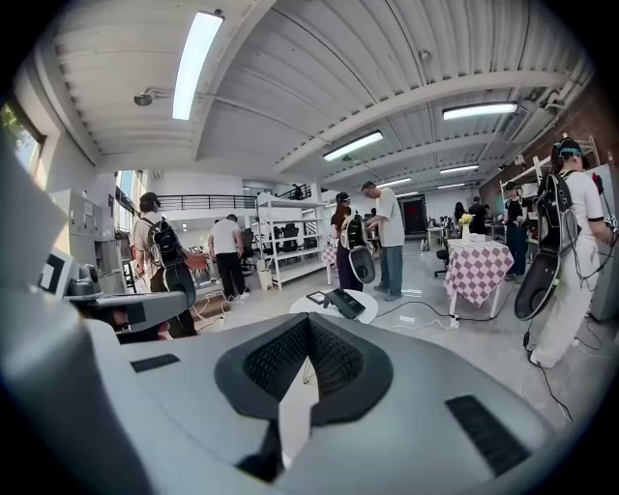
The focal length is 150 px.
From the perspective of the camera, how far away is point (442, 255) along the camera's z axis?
82.59 inches

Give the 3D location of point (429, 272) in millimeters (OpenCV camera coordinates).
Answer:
(2590, 595, 2632)

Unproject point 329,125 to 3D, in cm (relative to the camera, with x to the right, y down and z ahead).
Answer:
(33.7, -209.6, 214.4)

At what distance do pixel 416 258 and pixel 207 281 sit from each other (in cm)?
557.9

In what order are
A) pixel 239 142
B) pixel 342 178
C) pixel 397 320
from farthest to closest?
pixel 342 178 > pixel 239 142 > pixel 397 320

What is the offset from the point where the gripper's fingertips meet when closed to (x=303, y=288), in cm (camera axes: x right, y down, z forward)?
(-13.2, 83.4, 278.0)

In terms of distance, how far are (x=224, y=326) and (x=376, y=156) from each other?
487.7 cm

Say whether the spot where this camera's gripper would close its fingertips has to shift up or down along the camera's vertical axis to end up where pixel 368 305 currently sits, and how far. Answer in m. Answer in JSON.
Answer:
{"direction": "down", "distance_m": 0.290}

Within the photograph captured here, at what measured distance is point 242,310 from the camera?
2097mm

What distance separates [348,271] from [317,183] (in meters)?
3.619

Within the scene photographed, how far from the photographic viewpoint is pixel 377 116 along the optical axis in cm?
165.3

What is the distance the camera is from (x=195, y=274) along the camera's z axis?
3834 mm

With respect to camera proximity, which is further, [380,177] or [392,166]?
[380,177]

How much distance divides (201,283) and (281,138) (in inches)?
133.39

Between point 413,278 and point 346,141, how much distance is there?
3.152m

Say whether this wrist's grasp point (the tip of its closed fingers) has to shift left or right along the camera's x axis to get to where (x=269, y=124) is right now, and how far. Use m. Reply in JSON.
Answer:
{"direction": "left", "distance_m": 0.654}

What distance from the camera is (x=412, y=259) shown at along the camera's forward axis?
3.816 m

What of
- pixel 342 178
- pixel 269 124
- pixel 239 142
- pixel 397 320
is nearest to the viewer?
pixel 397 320

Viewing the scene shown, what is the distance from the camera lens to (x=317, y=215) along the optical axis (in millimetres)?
4565

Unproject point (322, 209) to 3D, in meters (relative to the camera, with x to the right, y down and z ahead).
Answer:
(0.394, -1.120, 4.545)

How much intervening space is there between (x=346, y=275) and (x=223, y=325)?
1805 millimetres

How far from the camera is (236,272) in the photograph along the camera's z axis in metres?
2.482

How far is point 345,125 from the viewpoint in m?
1.998

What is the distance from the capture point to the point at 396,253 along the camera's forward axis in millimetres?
1816

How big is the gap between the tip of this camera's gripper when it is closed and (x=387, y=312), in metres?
2.015

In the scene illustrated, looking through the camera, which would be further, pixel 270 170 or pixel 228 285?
pixel 270 170

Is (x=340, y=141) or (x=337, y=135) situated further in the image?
(x=340, y=141)
